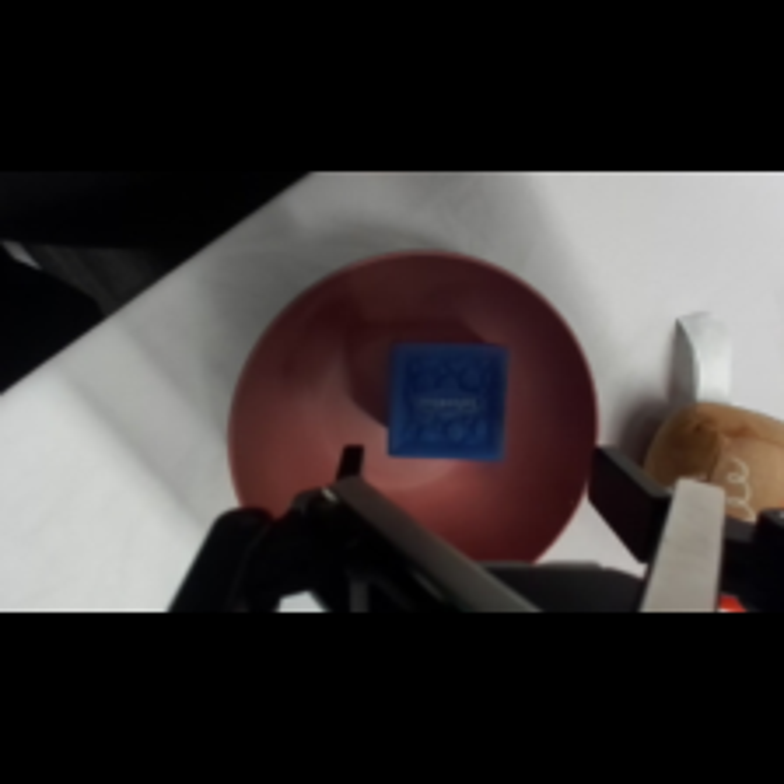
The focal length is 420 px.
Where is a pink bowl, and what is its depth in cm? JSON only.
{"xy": [313, 386], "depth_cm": 23.1}
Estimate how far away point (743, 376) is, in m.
0.278
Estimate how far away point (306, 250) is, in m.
0.225
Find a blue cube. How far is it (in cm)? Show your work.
Location: (446, 400)
Opposite edges: (394, 398), (506, 404)
Size in the image = √((506 − 394)² + (404 − 398)²) = 112 px
True size ≈ 5.0 cm
Distance from the camera = focal length × true size / size in the image = 420 × 5.0 / 112 = 18.8 cm
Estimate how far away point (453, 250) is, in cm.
23.7
